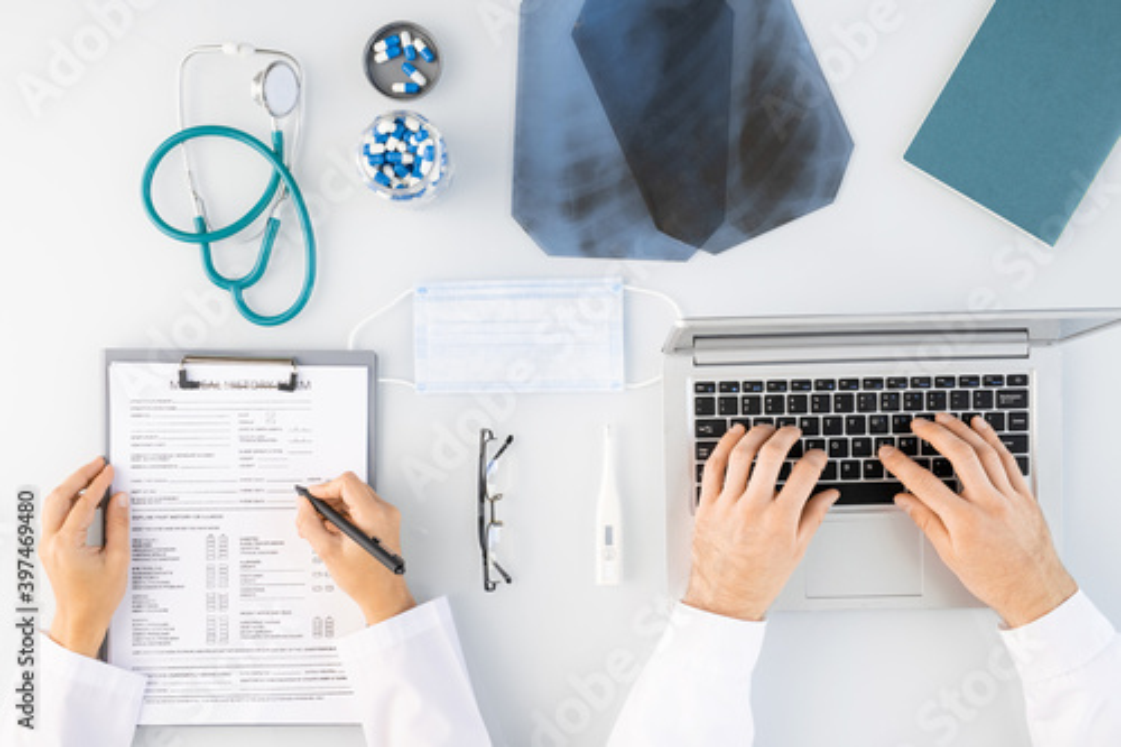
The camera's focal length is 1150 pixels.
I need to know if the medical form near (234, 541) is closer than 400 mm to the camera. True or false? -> False.
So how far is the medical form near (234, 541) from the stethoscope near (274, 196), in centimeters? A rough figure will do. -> approx 29 cm
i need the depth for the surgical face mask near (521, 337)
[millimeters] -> 971 mm.
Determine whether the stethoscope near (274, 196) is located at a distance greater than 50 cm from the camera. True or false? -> True.
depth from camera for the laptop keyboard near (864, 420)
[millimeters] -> The camera is 928 mm from the laptop keyboard near (864, 420).
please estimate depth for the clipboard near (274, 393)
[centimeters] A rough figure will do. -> Maybe 97 cm.
